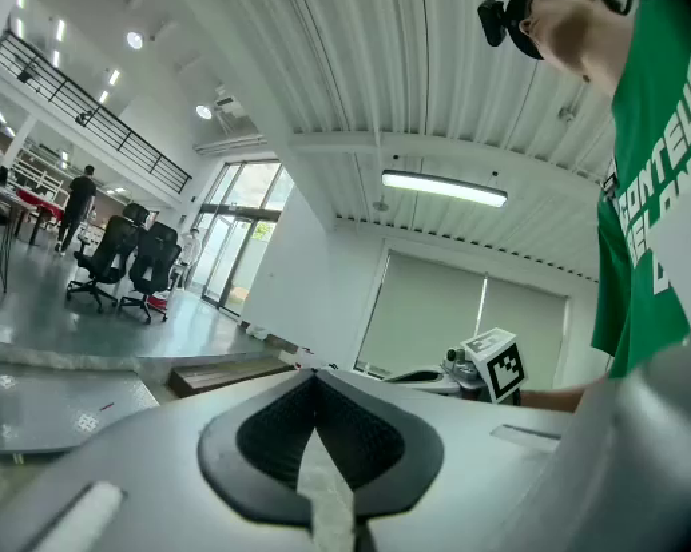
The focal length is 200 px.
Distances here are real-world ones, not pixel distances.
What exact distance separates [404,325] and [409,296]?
1.656 ft

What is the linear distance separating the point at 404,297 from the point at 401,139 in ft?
8.09

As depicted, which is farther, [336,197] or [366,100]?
[336,197]

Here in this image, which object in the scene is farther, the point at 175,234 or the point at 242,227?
the point at 242,227

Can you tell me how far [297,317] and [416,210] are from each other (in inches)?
103.27

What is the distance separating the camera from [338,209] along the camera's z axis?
347.8cm

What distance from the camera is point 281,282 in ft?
12.33

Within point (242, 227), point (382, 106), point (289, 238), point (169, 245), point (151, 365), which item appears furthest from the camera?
point (242, 227)

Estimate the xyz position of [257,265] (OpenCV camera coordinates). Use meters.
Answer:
(-2.038, -0.250, 4.405)

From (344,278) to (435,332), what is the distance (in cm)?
177.2

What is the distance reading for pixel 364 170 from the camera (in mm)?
2334

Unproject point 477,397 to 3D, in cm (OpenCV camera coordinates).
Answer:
(17.2, 15.3, 21.9)

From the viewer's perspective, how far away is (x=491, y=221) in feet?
8.14

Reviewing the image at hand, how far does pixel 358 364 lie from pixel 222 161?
24.008 feet

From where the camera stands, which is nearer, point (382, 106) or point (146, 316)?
point (382, 106)

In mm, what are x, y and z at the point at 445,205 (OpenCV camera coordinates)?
(1336, -920, 2517)

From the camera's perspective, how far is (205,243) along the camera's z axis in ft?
16.23

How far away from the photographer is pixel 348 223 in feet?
12.27

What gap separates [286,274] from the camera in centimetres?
377.7

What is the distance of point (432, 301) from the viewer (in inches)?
132.42

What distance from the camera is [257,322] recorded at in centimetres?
364.3

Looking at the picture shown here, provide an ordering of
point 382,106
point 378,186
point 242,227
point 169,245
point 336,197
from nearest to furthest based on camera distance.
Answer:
1. point 382,106
2. point 169,245
3. point 378,186
4. point 336,197
5. point 242,227

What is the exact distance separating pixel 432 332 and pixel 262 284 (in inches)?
127.90
